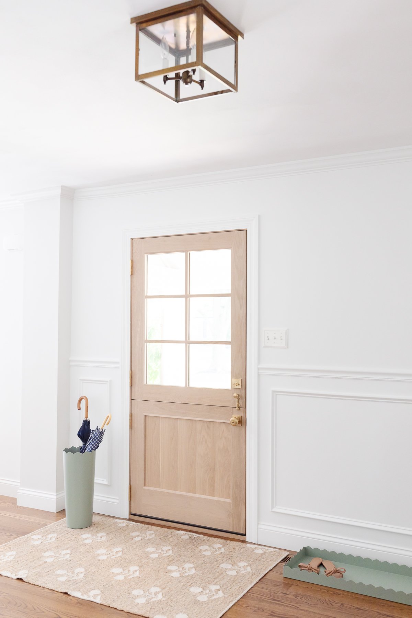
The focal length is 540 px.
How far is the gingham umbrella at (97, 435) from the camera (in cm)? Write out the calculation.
Edge pixels: (109, 414), (93, 451)
Physical size ≈ 28.1 cm
Size in the image = √((109 - 93)² + (451 - 414)²) = 40 px
Distance = focal length · physical size / size in the image = 540 · 28.1 / 40 = 379.4 cm
